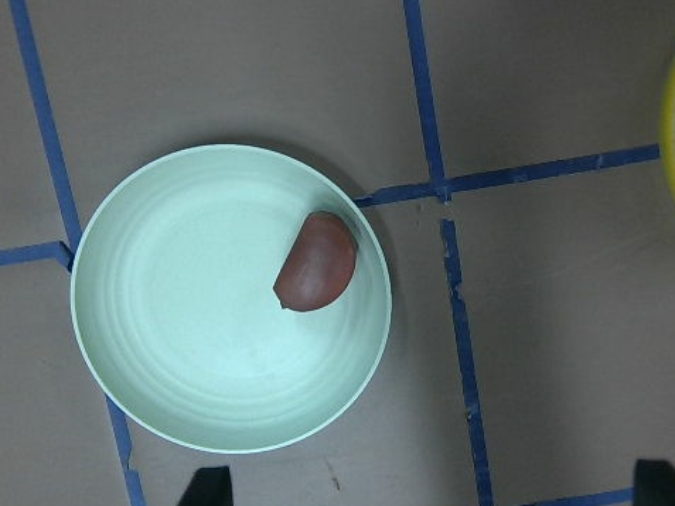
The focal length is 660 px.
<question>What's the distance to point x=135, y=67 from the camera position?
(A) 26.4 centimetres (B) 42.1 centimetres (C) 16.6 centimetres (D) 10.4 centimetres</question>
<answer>B</answer>
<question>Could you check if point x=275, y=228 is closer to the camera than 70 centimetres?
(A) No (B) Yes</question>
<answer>B</answer>
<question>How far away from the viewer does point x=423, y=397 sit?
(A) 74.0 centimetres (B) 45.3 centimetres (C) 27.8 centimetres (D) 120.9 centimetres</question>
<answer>B</answer>
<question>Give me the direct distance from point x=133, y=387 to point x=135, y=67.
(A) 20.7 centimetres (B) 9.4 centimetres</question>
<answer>A</answer>
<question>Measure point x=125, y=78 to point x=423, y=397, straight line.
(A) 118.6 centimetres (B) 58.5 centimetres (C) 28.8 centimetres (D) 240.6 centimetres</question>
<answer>C</answer>
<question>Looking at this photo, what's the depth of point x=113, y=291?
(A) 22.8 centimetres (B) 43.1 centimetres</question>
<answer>B</answer>
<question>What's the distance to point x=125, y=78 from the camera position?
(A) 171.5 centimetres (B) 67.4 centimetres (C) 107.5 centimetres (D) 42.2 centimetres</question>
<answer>D</answer>
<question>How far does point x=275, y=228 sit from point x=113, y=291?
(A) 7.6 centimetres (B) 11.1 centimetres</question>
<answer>B</answer>
